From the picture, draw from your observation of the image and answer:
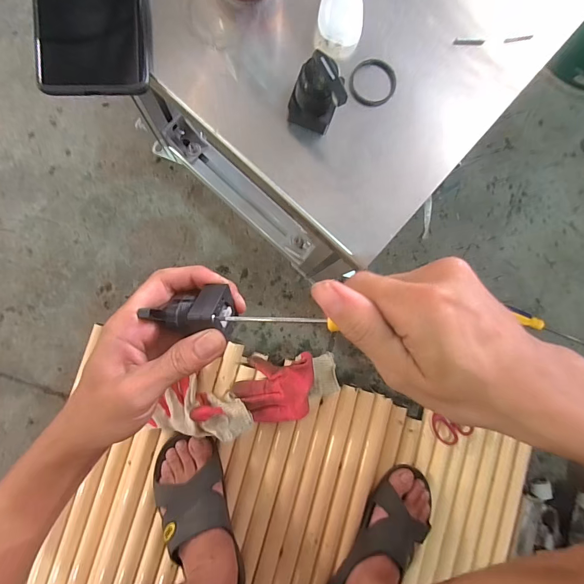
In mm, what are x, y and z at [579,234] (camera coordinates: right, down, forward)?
(527, -106, 668)

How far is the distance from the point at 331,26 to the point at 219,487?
0.556 m

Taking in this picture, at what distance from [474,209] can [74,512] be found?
0.826 m

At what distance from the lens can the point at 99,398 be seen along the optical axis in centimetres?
22.1

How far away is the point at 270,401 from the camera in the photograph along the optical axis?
21.07 inches

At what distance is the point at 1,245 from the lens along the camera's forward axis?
0.597 metres

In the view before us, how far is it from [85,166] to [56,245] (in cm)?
14.2

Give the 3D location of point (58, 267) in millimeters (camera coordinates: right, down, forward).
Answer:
(-385, -40, 599)

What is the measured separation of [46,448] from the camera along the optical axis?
23.6 cm

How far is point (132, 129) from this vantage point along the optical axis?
2.032 feet

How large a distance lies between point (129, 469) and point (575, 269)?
32.88 inches

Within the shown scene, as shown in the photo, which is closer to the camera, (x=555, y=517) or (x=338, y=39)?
(x=338, y=39)

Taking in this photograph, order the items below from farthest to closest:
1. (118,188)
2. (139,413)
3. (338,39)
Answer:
(118,188) > (338,39) > (139,413)

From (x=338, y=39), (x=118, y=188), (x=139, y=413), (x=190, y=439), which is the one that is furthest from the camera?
(x=118, y=188)

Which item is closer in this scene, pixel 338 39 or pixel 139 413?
pixel 139 413

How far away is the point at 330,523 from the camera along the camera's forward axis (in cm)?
56.5

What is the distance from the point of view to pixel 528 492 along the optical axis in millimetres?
614

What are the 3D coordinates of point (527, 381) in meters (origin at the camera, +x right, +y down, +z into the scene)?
(0.115, 0.044, 0.177)

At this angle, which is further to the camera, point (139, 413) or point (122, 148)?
point (122, 148)

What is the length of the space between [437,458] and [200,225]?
55.4 centimetres

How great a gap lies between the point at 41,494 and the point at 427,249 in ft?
2.004

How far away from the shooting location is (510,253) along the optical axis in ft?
2.139

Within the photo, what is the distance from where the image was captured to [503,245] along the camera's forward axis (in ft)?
2.142
